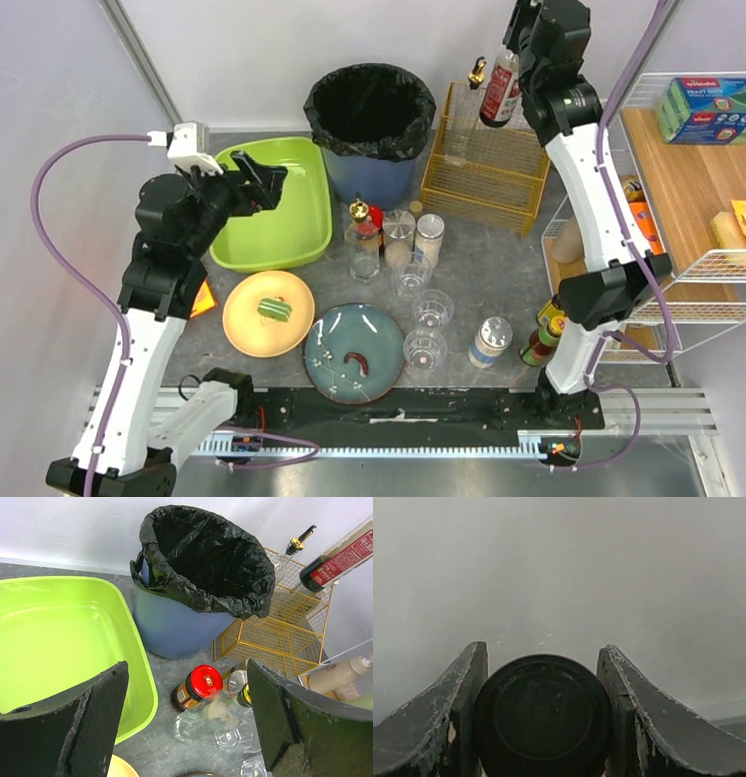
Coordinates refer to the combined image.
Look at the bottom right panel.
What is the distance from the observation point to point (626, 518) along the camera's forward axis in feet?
1.42

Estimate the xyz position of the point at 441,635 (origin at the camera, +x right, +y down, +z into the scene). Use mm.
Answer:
(-120, -2, 514)

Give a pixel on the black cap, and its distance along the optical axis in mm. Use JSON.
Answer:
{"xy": [542, 723], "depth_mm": 115}

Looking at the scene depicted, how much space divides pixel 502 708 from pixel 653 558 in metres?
0.39

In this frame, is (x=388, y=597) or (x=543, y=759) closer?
(x=543, y=759)

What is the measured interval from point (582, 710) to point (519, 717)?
0.047 ft

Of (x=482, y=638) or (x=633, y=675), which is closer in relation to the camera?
(x=633, y=675)

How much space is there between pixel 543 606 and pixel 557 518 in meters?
0.11

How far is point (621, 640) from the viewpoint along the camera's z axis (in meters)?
0.57

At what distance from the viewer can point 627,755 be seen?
0.323ft

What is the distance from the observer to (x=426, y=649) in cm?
52.8

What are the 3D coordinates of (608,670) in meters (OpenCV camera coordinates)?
(0.012, 0.008, 0.125)

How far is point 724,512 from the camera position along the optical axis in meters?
0.44

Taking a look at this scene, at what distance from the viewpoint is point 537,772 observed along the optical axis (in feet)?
0.36

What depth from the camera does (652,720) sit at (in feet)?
0.30

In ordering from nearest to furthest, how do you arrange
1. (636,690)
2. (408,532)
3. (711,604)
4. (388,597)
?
(636,690) → (408,532) → (388,597) → (711,604)

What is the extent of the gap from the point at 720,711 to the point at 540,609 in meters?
0.33

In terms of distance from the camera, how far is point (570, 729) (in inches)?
4.49
